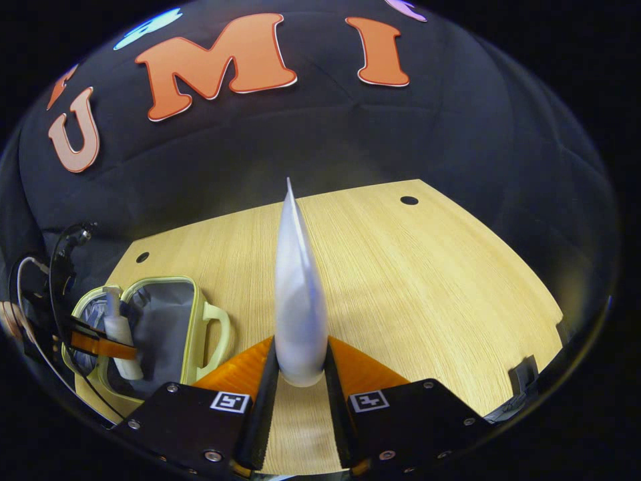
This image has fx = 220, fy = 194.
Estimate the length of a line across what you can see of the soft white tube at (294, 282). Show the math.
True span: about 2.4 cm
Edges: (274, 282), (320, 282)
Apparent span = 320 - 274 = 46 px
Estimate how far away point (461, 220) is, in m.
0.47
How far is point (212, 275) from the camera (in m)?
0.47
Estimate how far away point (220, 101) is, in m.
0.36
